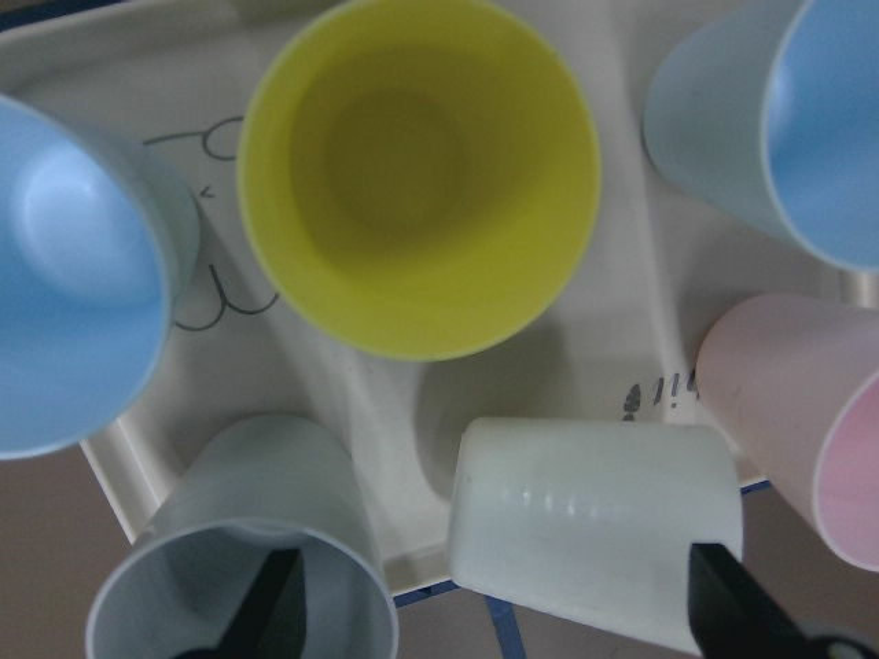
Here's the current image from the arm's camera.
Q: What move do the gripper fingers need, in their own frame, to reach the IKEA cup @ (761, 113)? Round it. Answer in a sentence.
A: Expressed in the hand's own frame, the displacement to the IKEA cup @ (761, 113) is 6 cm to the right, 11 cm up and 1 cm back.
